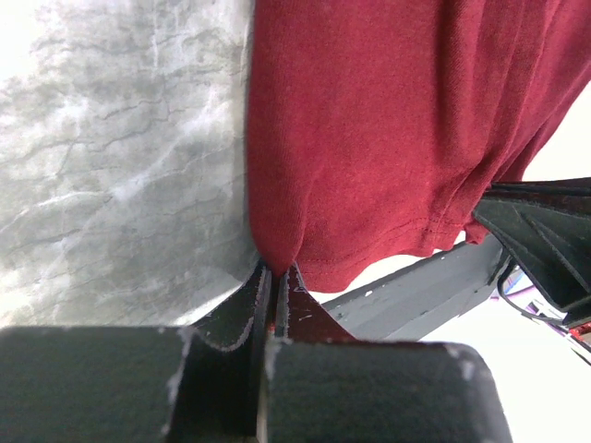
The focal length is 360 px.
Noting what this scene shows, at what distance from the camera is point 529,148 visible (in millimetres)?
215

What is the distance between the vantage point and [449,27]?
0.123 meters

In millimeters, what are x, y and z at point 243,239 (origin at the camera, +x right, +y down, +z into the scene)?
(-19, 6, 136)

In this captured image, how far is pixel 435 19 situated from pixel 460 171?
75 millimetres

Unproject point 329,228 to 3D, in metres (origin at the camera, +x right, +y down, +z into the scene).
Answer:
(0.014, 0.002, 0.149)

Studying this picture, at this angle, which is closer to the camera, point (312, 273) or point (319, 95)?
point (319, 95)

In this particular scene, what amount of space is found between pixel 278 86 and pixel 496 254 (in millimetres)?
319

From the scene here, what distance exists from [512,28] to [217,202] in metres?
0.128

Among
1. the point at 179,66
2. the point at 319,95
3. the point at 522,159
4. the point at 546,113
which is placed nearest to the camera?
the point at 179,66

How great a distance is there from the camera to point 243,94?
103 millimetres

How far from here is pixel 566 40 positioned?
172 mm

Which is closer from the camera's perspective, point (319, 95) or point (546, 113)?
point (319, 95)

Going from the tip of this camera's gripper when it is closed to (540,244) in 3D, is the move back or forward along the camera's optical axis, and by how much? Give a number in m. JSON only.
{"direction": "forward", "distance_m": 0.041}

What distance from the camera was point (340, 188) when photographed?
14.1 centimetres

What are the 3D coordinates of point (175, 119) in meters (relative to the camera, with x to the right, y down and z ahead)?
(-0.031, -0.028, 0.096)

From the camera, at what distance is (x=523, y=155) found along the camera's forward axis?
21.8 centimetres

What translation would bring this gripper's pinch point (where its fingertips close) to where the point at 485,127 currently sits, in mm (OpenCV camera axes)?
(89, -60, 7)

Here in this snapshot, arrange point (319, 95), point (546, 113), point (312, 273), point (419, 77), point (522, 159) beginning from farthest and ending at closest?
point (522, 159)
point (546, 113)
point (312, 273)
point (419, 77)
point (319, 95)

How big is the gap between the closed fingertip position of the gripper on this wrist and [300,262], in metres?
0.009

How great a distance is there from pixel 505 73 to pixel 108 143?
5.91 inches

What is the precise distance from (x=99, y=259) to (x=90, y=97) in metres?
0.048

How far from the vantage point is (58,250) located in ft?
0.318

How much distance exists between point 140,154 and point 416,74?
0.099m

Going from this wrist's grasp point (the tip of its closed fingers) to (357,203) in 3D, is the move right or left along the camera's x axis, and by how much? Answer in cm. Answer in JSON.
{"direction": "right", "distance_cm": 3.3}

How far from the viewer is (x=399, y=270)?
238 mm

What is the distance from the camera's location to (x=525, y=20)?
13.9 centimetres

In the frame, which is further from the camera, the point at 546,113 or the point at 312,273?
the point at 546,113
